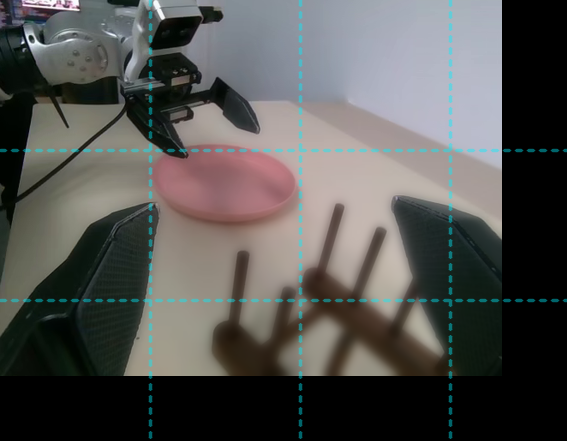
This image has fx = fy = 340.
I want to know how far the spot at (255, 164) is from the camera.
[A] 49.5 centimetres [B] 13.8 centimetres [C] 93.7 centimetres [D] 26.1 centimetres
[A]
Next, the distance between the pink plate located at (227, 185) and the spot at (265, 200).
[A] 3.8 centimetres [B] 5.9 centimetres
[B]
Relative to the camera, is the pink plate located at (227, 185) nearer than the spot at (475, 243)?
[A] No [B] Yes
[A]
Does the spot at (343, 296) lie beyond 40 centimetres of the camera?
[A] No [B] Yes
[A]
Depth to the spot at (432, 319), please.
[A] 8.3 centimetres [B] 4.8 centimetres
[A]
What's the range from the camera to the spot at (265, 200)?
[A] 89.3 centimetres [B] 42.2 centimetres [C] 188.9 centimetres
[B]
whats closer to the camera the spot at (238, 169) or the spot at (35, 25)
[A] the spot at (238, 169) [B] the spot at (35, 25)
[B]
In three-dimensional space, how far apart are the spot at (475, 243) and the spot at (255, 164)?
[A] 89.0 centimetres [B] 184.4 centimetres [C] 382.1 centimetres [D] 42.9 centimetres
[D]
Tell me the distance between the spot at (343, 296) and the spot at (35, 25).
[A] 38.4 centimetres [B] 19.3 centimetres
[A]
